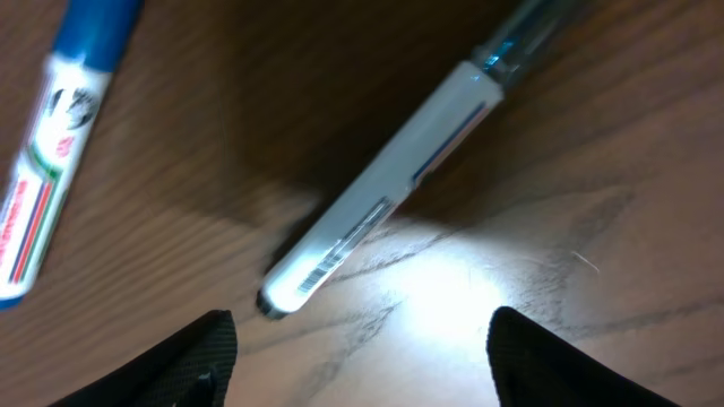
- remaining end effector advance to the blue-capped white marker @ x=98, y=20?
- 4.2 cm
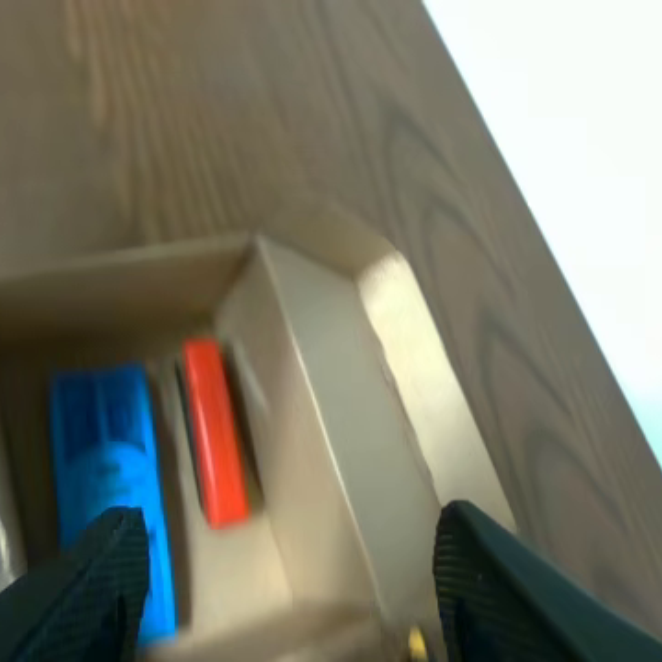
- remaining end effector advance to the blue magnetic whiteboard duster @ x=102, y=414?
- 20.1 cm
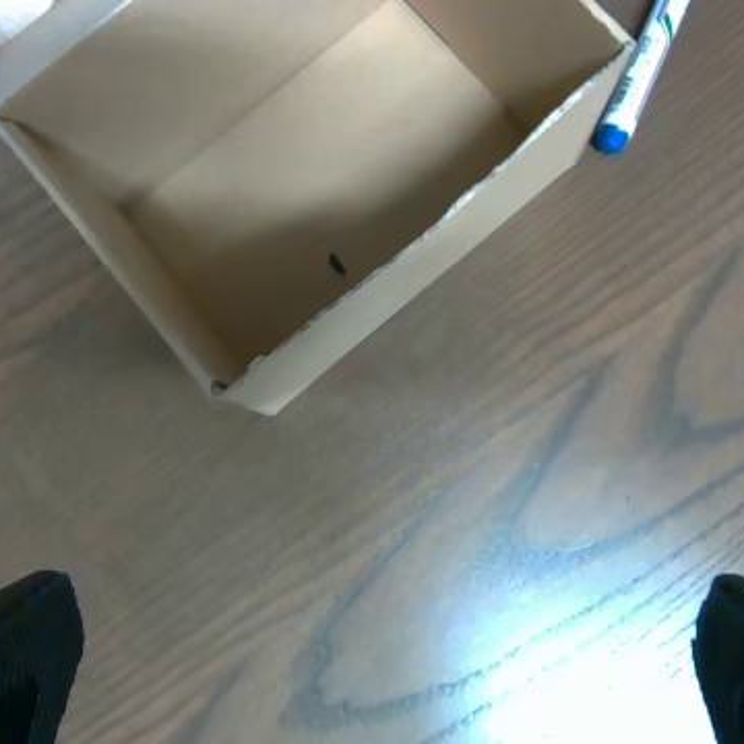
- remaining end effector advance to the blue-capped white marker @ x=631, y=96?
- 27.2 cm
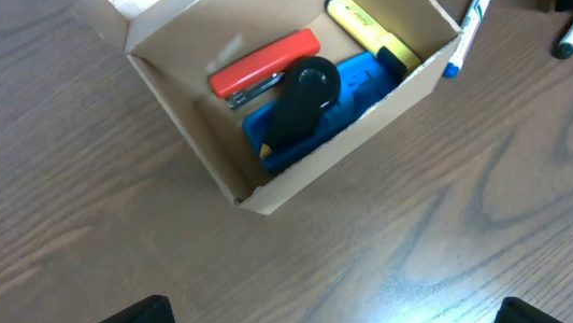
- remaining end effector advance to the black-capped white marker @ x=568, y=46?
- 27.0 cm
